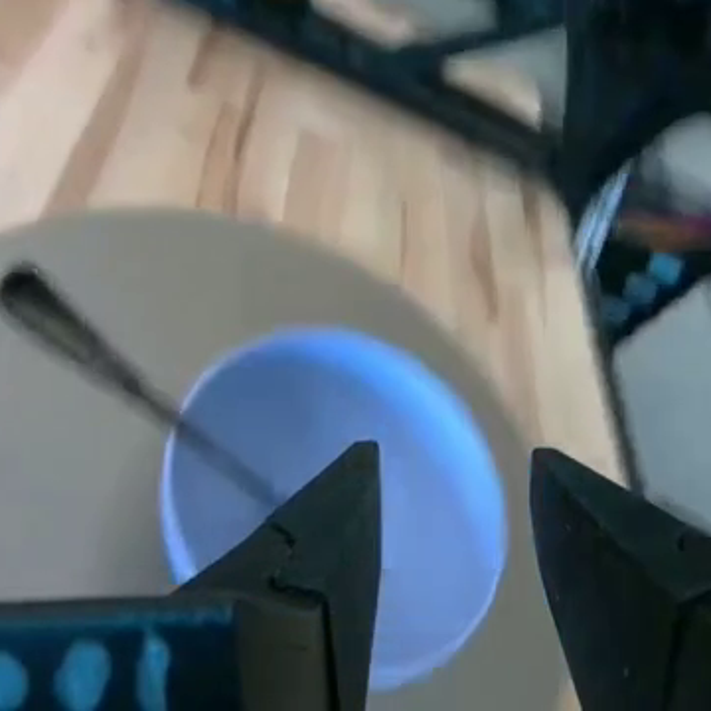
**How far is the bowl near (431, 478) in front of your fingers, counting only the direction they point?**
7.4 inches

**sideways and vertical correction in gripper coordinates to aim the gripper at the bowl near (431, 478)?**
right by 0.1 inches, down by 4.4 inches

